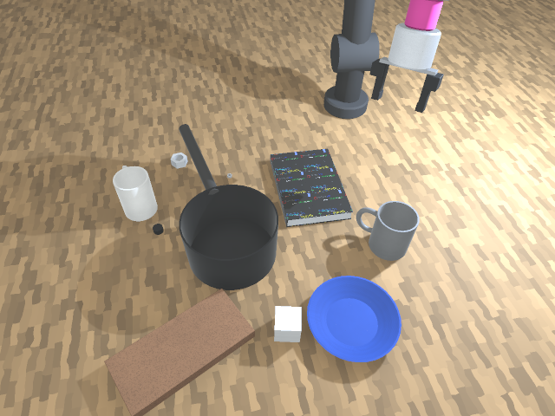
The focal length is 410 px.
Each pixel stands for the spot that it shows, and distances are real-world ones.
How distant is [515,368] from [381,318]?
213mm

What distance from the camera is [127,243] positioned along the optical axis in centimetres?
78.8

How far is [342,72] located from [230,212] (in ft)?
1.505

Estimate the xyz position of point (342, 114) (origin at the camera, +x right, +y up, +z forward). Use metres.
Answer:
(0.165, 0.238, 1.052)

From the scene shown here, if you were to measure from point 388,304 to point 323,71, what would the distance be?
0.773 metres

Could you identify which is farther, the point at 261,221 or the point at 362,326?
the point at 261,221

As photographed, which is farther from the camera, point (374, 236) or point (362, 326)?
point (374, 236)

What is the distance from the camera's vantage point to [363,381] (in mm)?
625

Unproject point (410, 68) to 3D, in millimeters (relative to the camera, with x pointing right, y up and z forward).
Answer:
(220, 231, 681)

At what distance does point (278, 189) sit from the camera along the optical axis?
864 mm

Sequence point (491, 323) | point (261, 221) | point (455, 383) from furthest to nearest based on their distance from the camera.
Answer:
point (261, 221) > point (491, 323) > point (455, 383)

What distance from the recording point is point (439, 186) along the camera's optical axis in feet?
2.974

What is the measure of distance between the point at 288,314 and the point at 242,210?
0.242 meters

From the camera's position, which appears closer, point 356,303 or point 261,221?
point 356,303

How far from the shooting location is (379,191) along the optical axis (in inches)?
35.19

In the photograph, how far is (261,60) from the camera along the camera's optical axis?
1253mm

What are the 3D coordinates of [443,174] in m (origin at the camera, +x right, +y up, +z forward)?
(0.375, 0.075, 0.932)

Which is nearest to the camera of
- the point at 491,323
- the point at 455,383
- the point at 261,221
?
the point at 455,383

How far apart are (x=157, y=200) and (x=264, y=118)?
36.3 cm

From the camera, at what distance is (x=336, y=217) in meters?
0.831

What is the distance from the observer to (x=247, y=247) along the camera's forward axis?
782 millimetres

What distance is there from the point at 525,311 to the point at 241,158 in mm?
637

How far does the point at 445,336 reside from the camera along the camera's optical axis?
0.675m
